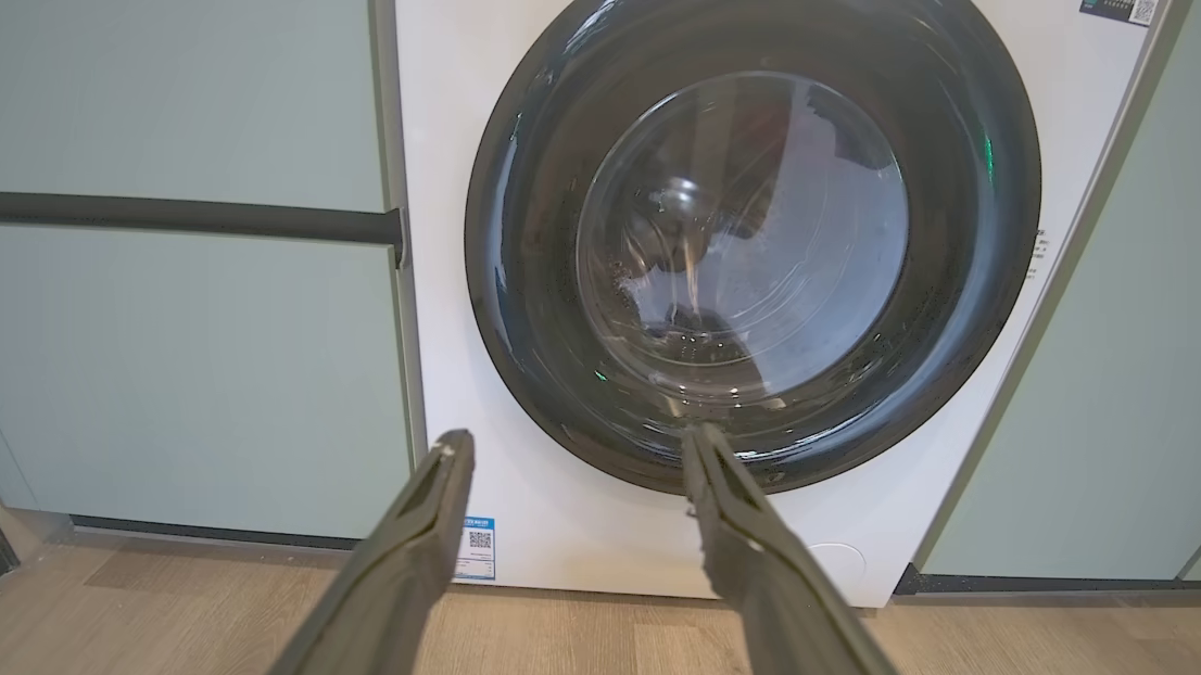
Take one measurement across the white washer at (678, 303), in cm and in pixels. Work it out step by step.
Physical size ≈ 60.7 cm
Edge pixels: (416, 303), (1037, 303)
Size in pixels = 1037 - 416 = 621 px
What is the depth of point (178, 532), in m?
0.700
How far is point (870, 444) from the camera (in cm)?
53.6
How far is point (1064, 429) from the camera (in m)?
0.599
